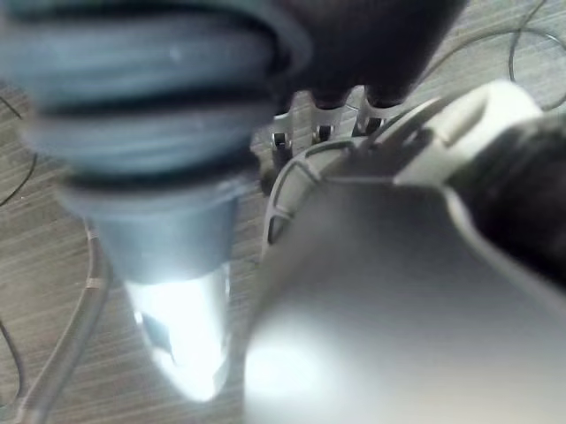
The spot at (x=439, y=306) is at a depth of six centimetres.
By my estimate, the spot at (x=455, y=103) is twelve centimetres from the camera.
The distance from the camera to the spot at (x=274, y=322) comes out to eight centimetres.
The difference in camera distance, the spot at (x=544, y=59) minus the spot at (x=137, y=298), is forty-four centimetres.
From the viewpoint of this photo, the spot at (x=560, y=206) is eight centimetres away.
The camera is separated from the spot at (x=514, y=399) by five centimetres.
